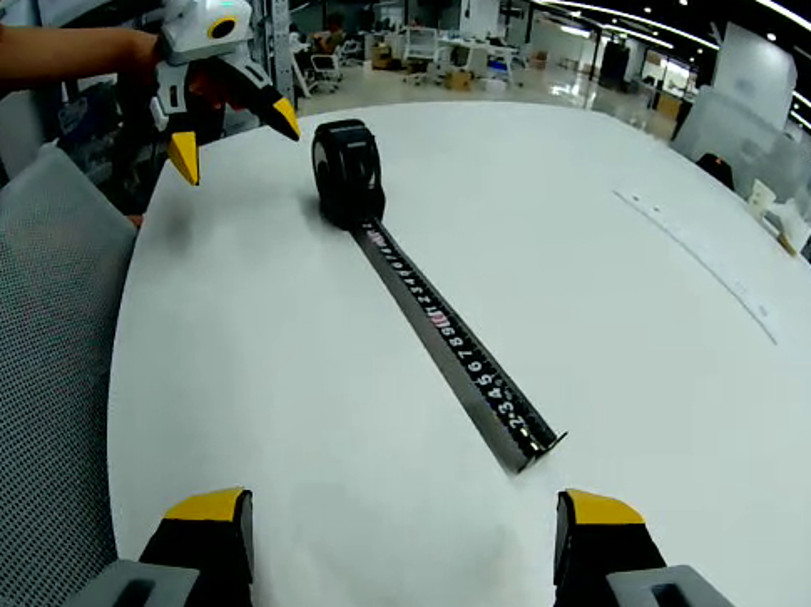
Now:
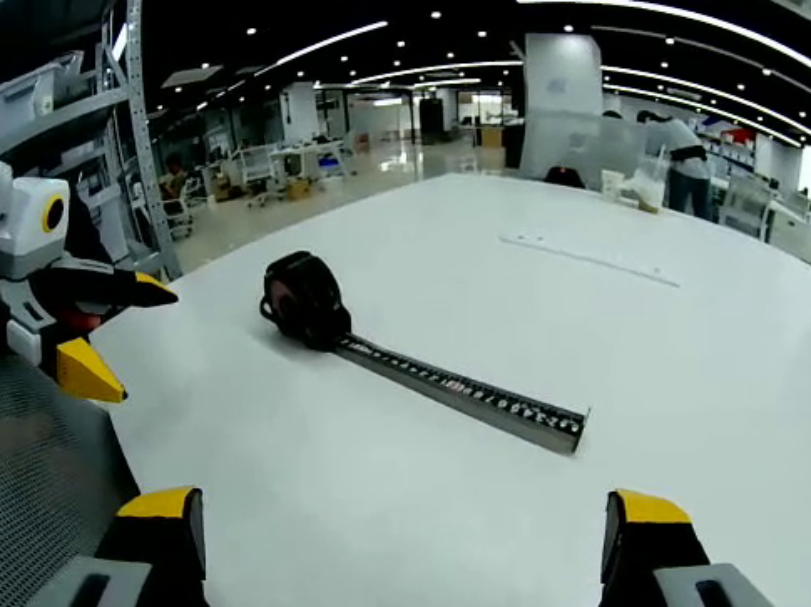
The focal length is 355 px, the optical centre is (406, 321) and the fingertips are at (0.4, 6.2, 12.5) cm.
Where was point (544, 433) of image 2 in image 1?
[498, 430]
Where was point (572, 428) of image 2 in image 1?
[531, 444]
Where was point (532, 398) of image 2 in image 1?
[512, 379]
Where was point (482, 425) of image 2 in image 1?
[441, 380]
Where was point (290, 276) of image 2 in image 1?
[330, 141]
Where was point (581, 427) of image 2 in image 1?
[543, 449]
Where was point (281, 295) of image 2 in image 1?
[320, 159]
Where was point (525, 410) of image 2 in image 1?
[495, 389]
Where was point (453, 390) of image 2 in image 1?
[434, 323]
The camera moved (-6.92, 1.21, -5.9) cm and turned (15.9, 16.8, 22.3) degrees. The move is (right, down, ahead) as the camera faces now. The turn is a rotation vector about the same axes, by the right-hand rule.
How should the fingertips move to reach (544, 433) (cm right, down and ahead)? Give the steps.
Same point in image 1: (498, 430)
Lens distortion: too large to triangulate
Estimated depth: about 22.2 cm
Right of the camera: about 9.4 cm
Down from the camera: about 7.7 cm
From the fingertips = (right, down, depth) - fingertips = (9.4, 7.7, 22.2) - (0.4, 6.2, 12.5) = (9.0, 1.5, 9.7) cm
Between the fingers? no
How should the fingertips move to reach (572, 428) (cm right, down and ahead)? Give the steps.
Same point in image 1: (531, 444)
Lens distortion: too large to triangulate
Estimated depth: about 21.5 cm
Right of the camera: about 11.2 cm
Down from the camera: about 7.3 cm
From the fingertips = (right, down, depth) - fingertips = (11.2, 7.3, 21.5) - (0.4, 6.2, 12.5) = (10.8, 1.1, 9.0) cm
Between the fingers? no
